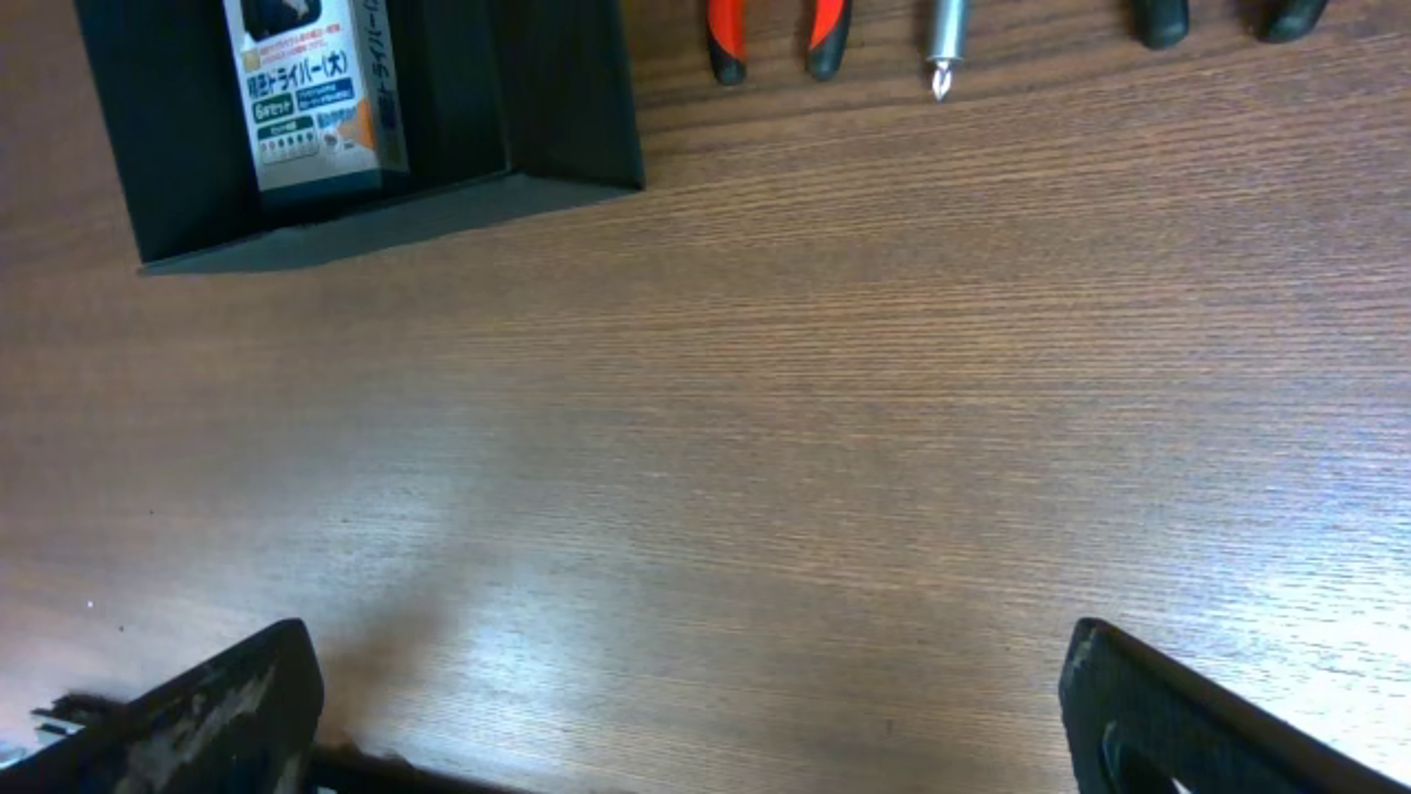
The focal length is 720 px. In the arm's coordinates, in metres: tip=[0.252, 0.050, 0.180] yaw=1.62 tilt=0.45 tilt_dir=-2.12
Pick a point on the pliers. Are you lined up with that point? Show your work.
Pliers: at (825, 43)
Where the gripper would land: (888, 404)
Error right in the image ≈ -0.026 m
Error up in the image ≈ 0.125 m
Image right, in the arm's axes = (cos(yaw), sin(yaw)) = (cos(1.62), sin(1.62)) = (-0.049, 0.999)
Image up, in the arm's axes = (-sin(yaw), cos(yaw)) = (-0.999, -0.049)
Move = error right · image right + error up · image up = -0.026 · (-0.049, 0.999) + 0.125 · (-0.999, -0.049) = (-0.124, -0.032) m
New position = tip + move = (0.252, 0.050) + (-0.124, -0.032) = (0.128, 0.018) m
Distance to move = √((-0.124)² + (-0.032)²) = 0.128 m
Lined up (within 0.02 m)? 0.128 ≥ 0.02, so no
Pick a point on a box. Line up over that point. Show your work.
Box: at (311, 45)
Where the gripper would land: (888, 404)
Error right in the image ≈ -0.248 m
Error up in the image ≈ 0.144 m
Image right, in the arm's axes = (cos(yaw), sin(yaw)) = (cos(1.62), sin(1.62)) = (-0.049, 0.999)
Image up, in the arm's axes = (-sin(yaw), cos(yaw)) = (-0.999, -0.049)
Move = error right · image right + error up · image up = -0.248 · (-0.049, 0.999) + 0.144 · (-0.999, -0.049) = (-0.132, -0.255) m
New position = tip + move = (0.252, 0.050) + (-0.132, -0.255) = (0.120, -0.205) m
Distance to move = √((-0.132)² + (-0.255)²) = 0.287 m
Lined up before moving (within 0.02 m)? 0.287 ≥ 0.02, so no
